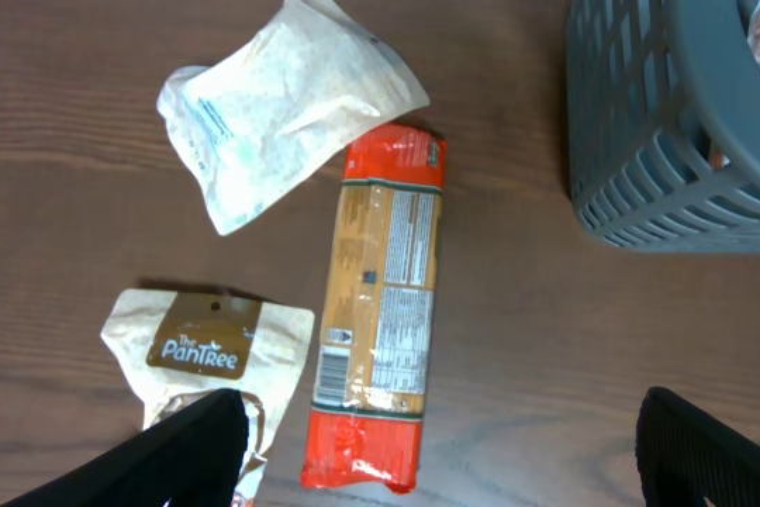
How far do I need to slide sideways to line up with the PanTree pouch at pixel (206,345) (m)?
Left: 0.171 meters.
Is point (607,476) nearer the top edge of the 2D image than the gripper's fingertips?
No.
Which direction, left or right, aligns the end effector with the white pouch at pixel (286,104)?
Left.
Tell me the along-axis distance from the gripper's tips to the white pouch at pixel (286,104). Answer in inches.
12.7 inches.
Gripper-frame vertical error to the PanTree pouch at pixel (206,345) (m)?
Down: 0.145 meters.
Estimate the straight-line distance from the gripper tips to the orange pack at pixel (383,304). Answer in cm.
26.5 centimeters.
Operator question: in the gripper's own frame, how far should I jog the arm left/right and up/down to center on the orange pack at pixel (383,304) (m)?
Left: 0.035 meters and down: 0.121 meters.
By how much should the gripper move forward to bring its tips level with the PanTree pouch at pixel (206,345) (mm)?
212 millimeters.
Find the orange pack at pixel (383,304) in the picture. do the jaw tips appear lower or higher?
Lower.
